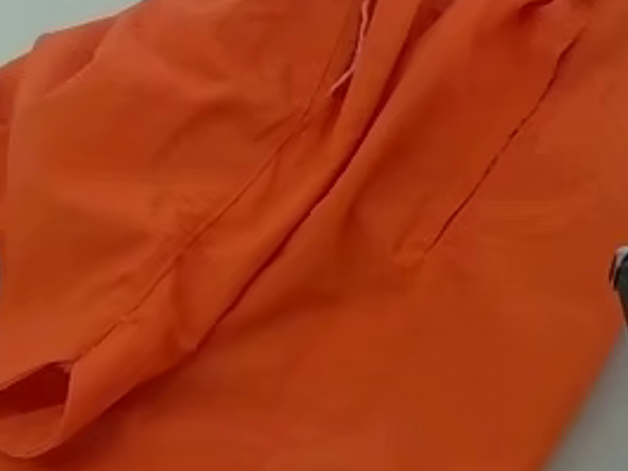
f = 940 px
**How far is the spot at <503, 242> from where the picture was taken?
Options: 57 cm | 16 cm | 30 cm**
30 cm

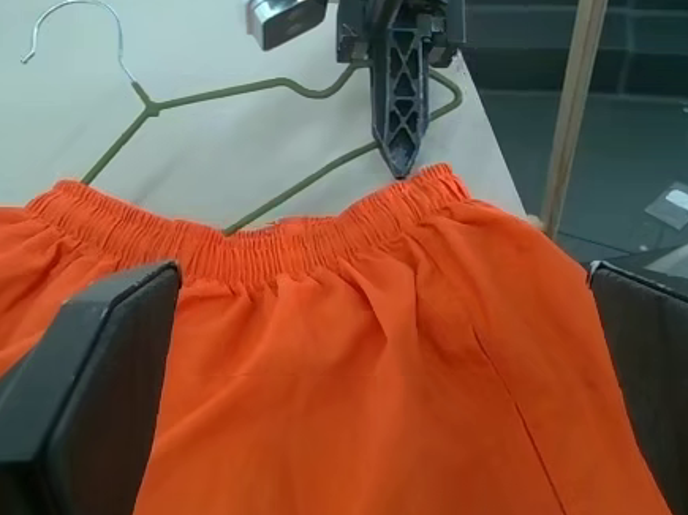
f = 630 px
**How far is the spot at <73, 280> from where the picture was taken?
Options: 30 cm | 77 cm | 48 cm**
30 cm

